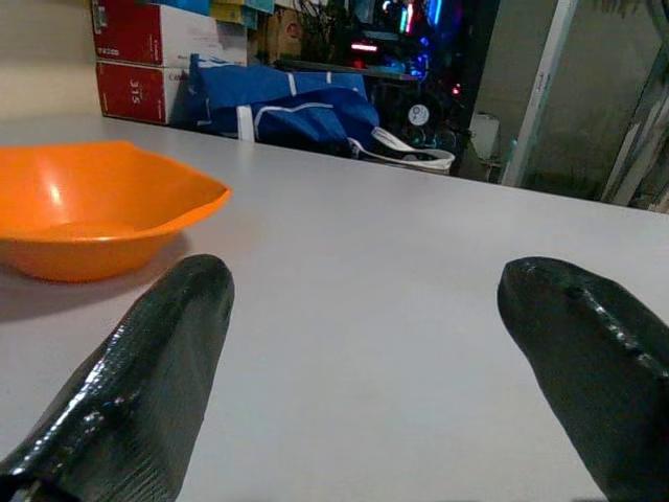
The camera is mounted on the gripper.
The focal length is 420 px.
please estimate depth for the bowl near (99, 209)
=> Around 350 mm.
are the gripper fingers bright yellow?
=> No, they're black or very dark.
Find which of pixel (63, 70) and pixel (621, 293) lies farther from the camera.
=> Pixel (63, 70).
how far is it the bowl near (99, 209) to pixel (306, 92)
=> Around 504 mm.
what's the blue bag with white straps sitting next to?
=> It's next to a stack of red and white boxes.
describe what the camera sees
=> Two dark gripper fingers reach over a white tabletop with an orange bowl on the left, and boxes, a blue bag and colourful lit-up electronics in the background.
